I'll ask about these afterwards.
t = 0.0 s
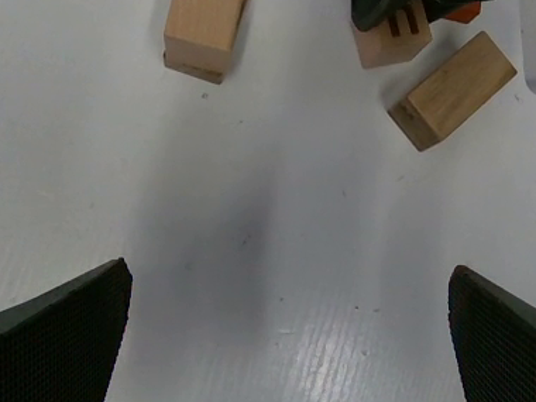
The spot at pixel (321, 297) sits 28.1 cm from the camera.
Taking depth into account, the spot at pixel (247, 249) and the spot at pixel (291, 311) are 3.8 cm apart.
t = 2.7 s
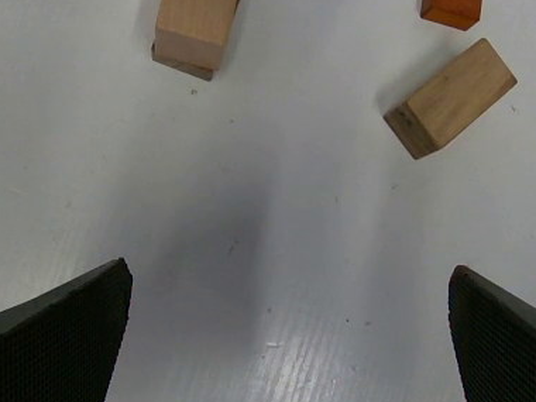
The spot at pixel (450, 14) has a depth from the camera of 29.4 cm.
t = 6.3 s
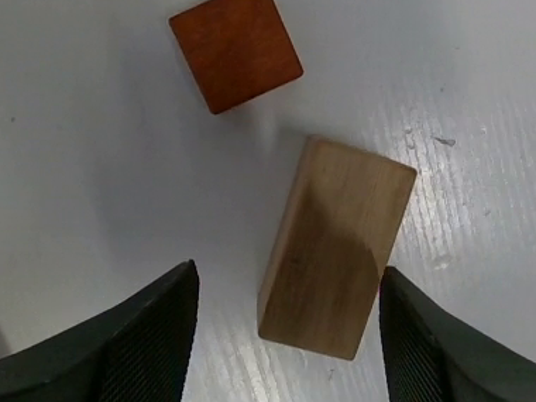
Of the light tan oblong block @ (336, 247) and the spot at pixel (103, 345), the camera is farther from the light tan oblong block @ (336, 247).
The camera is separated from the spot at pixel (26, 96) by 17.3 cm.
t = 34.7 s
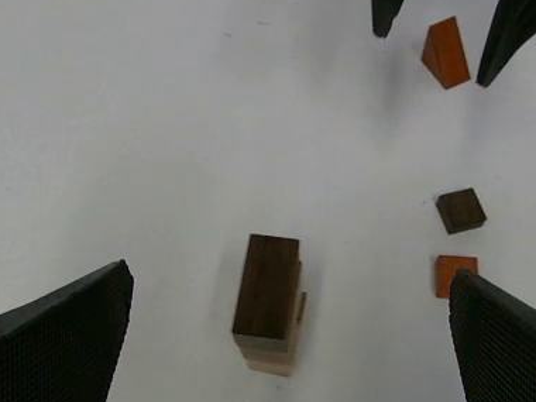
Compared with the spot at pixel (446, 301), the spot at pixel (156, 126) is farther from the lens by 8.8 cm.
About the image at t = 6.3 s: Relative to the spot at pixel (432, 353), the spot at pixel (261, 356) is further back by 10.4 cm.
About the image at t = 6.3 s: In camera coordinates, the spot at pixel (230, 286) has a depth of 18.5 cm.
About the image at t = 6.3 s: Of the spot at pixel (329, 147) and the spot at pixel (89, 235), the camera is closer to the spot at pixel (329, 147).
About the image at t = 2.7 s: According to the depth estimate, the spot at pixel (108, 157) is 26.0 cm from the camera.
